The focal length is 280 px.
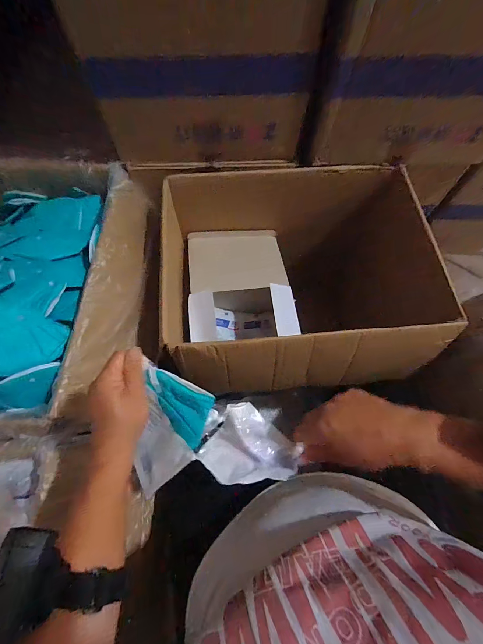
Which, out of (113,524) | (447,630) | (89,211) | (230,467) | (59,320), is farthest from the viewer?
(89,211)

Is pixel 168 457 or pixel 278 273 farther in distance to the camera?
pixel 278 273

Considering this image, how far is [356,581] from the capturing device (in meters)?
0.204

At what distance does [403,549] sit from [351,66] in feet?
2.265

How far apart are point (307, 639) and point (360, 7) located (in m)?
0.756

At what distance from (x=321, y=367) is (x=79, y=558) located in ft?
1.575

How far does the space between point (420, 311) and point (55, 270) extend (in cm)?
77.3

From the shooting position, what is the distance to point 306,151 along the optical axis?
653mm

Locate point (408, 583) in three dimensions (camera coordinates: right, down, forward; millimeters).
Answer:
(112, 176, 190)

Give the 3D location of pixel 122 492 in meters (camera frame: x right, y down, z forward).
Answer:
(-0.117, 0.168, 0.278)

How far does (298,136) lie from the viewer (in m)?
0.640

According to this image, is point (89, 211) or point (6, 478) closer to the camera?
point (6, 478)

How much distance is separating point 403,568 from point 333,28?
2.411ft

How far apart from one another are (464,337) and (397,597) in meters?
0.494

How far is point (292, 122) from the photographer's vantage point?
626 millimetres

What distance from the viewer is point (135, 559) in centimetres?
44.4

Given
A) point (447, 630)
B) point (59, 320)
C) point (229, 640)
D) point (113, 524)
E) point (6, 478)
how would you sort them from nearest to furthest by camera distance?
1. point (447, 630)
2. point (229, 640)
3. point (113, 524)
4. point (6, 478)
5. point (59, 320)

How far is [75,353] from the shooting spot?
1.594ft

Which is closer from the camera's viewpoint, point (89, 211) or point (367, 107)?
point (367, 107)

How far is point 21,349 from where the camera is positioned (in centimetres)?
47.3

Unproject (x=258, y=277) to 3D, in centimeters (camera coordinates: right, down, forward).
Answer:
(5.1, -13.2, 83.3)

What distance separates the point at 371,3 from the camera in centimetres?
42.8

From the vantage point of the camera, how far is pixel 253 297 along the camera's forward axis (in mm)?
852
